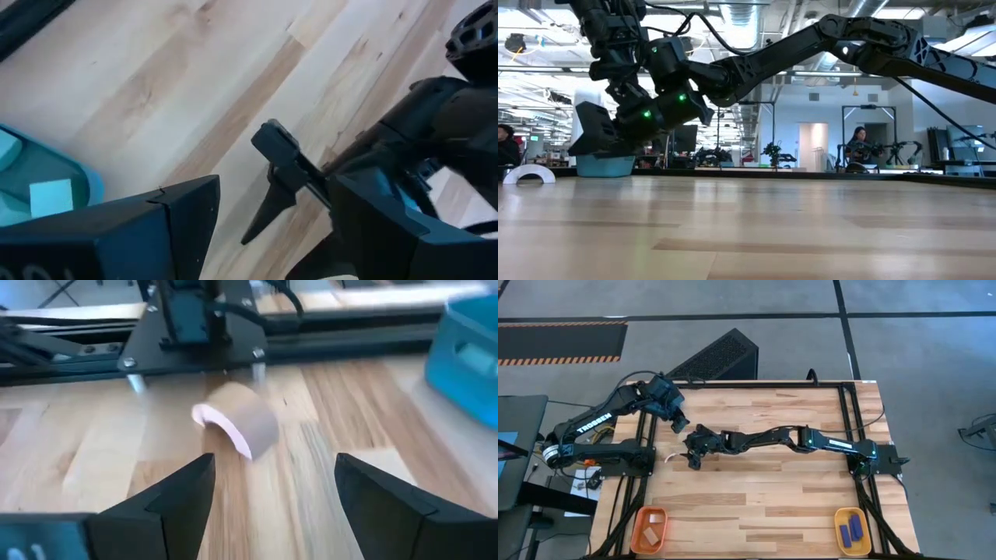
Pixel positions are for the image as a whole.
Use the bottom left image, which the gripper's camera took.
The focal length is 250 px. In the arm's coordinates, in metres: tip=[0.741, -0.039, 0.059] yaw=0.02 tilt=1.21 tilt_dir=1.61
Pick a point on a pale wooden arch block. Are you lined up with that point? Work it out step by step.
Pale wooden arch block: pixel (237, 420)
Spot straight below the gripper: (275, 514)
Offset right in the image ≈ -0.022 m
Offset up in the image ≈ 0.058 m
Image right, in the arm's axes = (cos(yaw), sin(yaw)) = (cos(0.02), sin(0.02)) = (1.000, 0.020)
Image up, in the arm's axes = (-sin(yaw), cos(yaw)) = (-0.020, 1.000)
Move = offset right × image right + offset up × image up = -0.022 × (1.000, 0.020) + 0.058 × (-0.020, 1.000) = (-0.023, 0.058) m
Goal = tip + move = (0.741, -0.039) + (-0.023, 0.058) = (0.718, 0.019) m
Length of the move = √((-0.023)² + 0.058²) = 0.062 m
Lined up (within 0.02 m)? 0.062 ≥ 0.02, so no
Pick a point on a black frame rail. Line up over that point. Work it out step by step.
Black frame rail: pixel (350, 345)
Spot straight below the gripper: (275, 514)
Offset right in the image ≈ 0.084 m
Offset up in the image ≈ 0.160 m
Image right, in the arm's axes = (cos(yaw), sin(yaw)) = (cos(0.02), sin(0.02)) = (1.000, 0.020)
Image up, in the arm's axes = (-sin(yaw), cos(yaw)) = (-0.020, 1.000)
Move = offset right × image right + offset up × image up = 0.084 × (1.000, 0.020) + 0.160 × (-0.020, 1.000) = (0.081, 0.162) m
Goal = tip + move = (0.741, -0.039) + (0.081, 0.162) = (0.822, 0.123) m
Length of the move = √(0.081² + 0.162²) = 0.181 m
Lined up before moving (within 0.02 m)? 0.181 ≥ 0.02, so no
